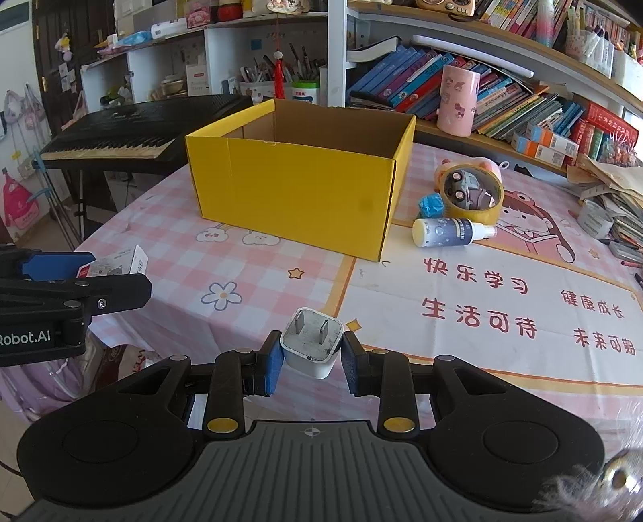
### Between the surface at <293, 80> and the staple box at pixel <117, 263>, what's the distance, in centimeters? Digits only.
86.3

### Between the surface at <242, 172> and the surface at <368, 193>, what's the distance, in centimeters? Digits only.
13.7

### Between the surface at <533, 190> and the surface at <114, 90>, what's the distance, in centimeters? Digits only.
158.1

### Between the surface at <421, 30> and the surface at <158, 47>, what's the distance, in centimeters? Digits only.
97.7

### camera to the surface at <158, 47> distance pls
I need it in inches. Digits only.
33.5

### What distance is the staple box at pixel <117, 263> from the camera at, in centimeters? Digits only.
15.2

